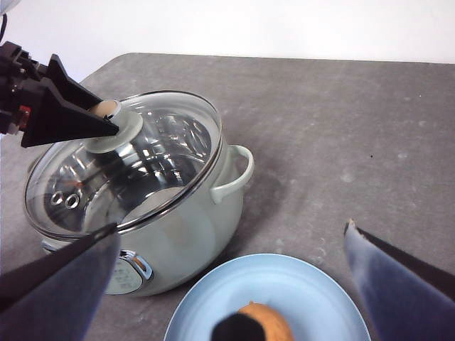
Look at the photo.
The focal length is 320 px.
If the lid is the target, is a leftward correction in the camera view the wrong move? no
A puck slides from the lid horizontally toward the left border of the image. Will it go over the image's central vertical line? no
